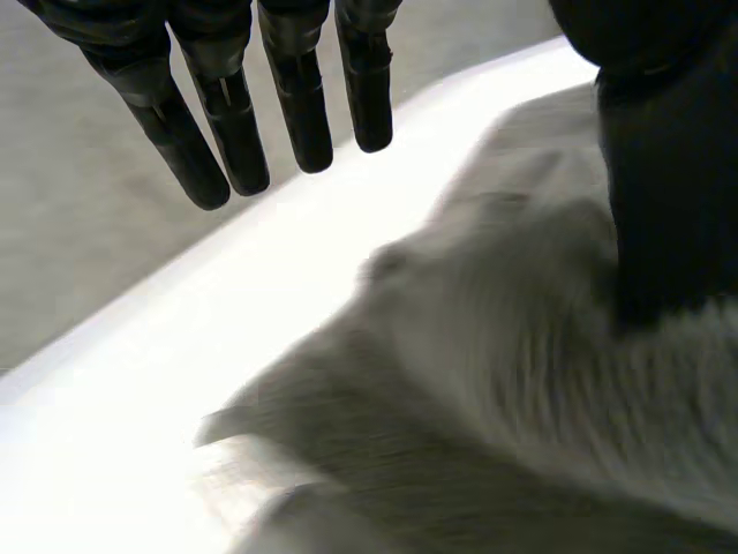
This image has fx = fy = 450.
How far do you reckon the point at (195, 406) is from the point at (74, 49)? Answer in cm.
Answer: 54.5 cm
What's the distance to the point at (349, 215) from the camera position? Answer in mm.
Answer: 428 mm
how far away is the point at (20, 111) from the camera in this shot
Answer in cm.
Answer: 54.0 cm
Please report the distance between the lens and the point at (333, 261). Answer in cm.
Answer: 35.0 cm
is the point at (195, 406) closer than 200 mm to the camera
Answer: nope
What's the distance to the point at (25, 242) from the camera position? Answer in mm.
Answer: 558 mm
